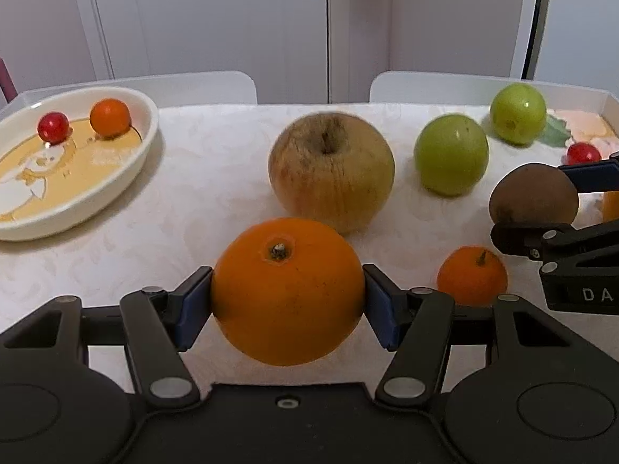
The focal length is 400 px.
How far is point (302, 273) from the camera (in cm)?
11.9
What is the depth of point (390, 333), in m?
0.102
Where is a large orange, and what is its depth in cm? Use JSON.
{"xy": [289, 282], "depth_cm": 11.7}
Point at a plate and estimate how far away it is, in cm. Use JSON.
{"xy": [12, 186], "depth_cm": 28.7}
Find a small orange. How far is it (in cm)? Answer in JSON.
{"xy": [109, 114], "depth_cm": 31.7}
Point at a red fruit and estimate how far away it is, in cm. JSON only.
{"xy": [53, 129], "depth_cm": 32.1}
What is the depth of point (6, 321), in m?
0.191
